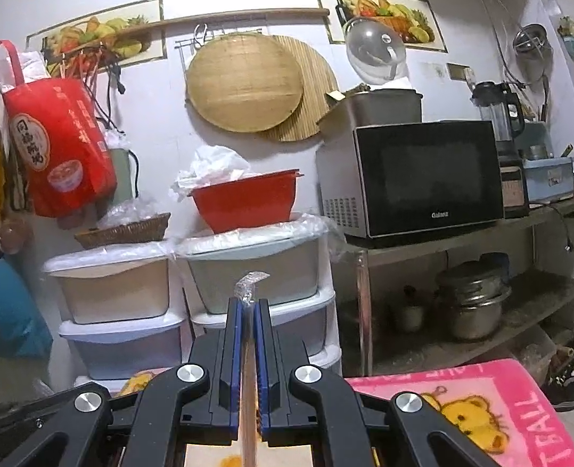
[request] What distance is the surface at (x=63, y=323) from the camera at?
1: 15.6in
2: 9.1in
3: 26.8in
[reply] 3: 26.8in
[request] What distance is the surface at (x=112, y=104) from the camera at?
1: 18.0in
2: 12.6in
3: 25.6in
4: 36.4in
[reply] 4: 36.4in
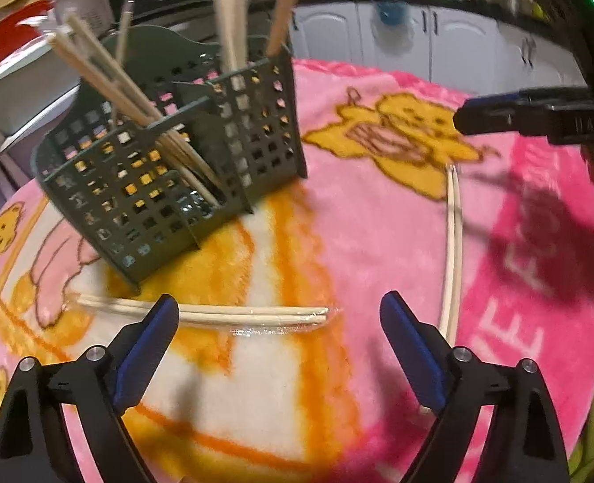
[request] What distance is the surface at (x=281, y=90) from the camera at?
1: 13.3in
2: 3.7in
3: 7.0in
[reply] 3: 7.0in
[request] What distance is the surface at (x=498, y=181) from the camera at?
1: 7.9in
2: 14.0in
[reply] 1: 7.9in
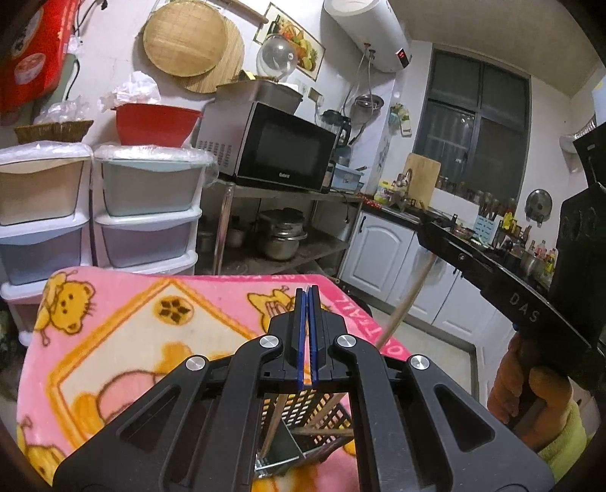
[request] What distance is the surface at (x=495, y=232) from the camera at?
1: 59.9in
2: 238.3in
3: 150.4in
4: 94.9in
[reply] 1: 59.9in
[request] What distance is the surface at (x=276, y=331) from the camera at?
1: 6.6in
2: 3.5in
[reply] 2: 3.5in
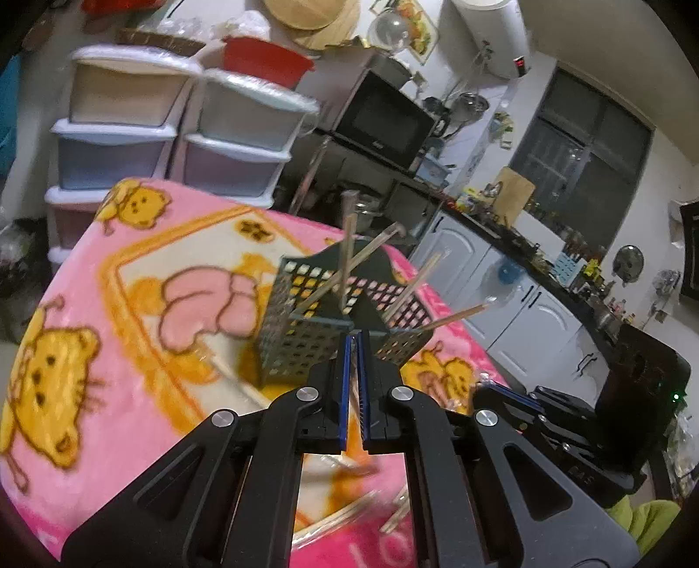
[request] What distance is the surface at (x=350, y=174) from the camera at?
1: 106.2in
2: 58.5in
3: 17.7in
4: 32.2in
[reply] 2: 58.5in
[request] What distance is the surface at (x=290, y=310) from the camera at?
1: 1.5in
2: 4.8in
3: 8.4in
4: 2.7in
[reply] 3: 8.4in
